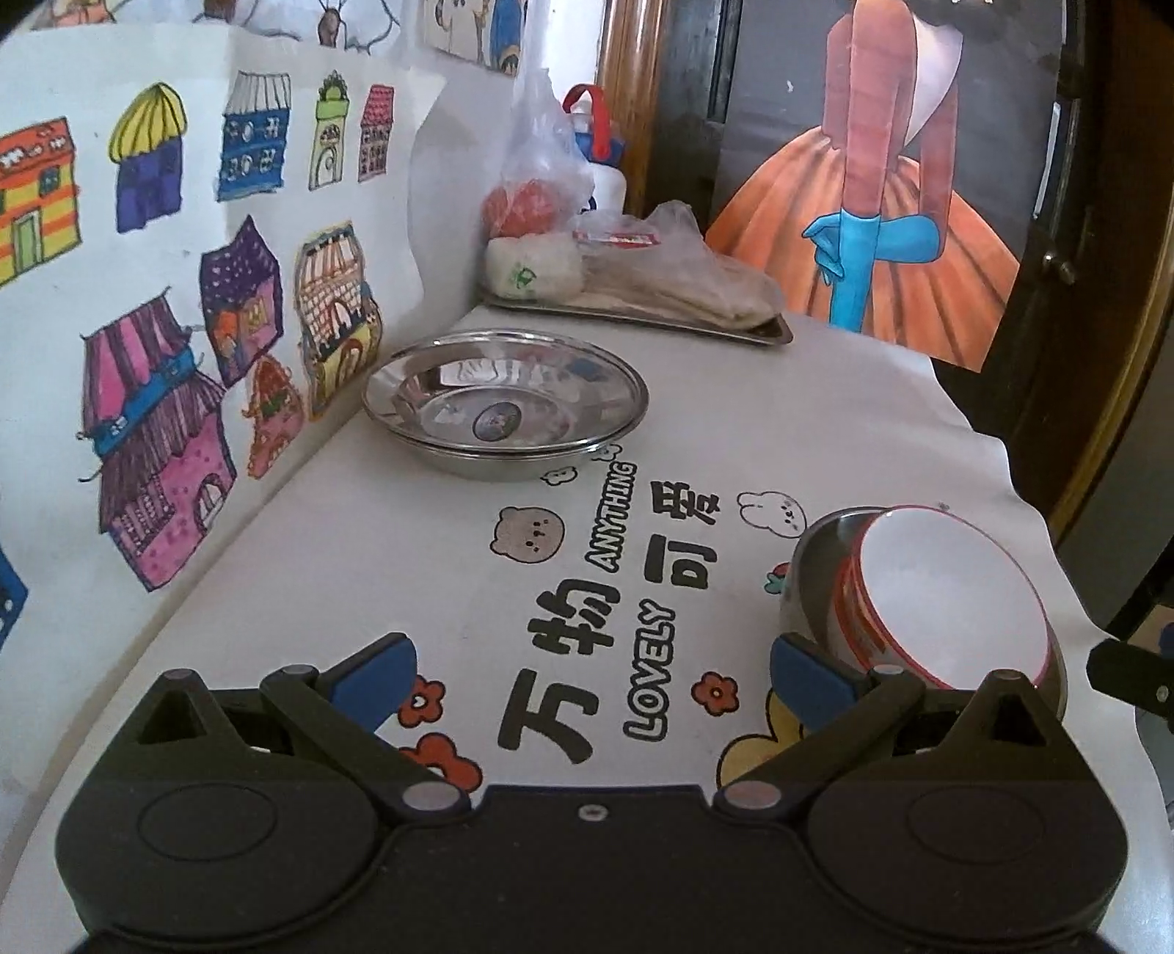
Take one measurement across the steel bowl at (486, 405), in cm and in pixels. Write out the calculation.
True size: about 15.4 cm
Edge pixels: (365, 405), (647, 405)
Apparent size = 647 - 365 = 282 px
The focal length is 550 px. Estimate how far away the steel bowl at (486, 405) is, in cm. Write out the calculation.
Depth = focal length * true size / apparent size = 550 * 15.4 / 282 = 30.0 cm
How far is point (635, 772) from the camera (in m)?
0.168
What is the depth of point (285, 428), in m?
0.251
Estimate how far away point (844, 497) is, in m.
0.313
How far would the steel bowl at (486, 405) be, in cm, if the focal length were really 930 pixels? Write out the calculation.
Depth = focal length * true size / apparent size = 930 * 15.4 / 282 = 50.8 cm
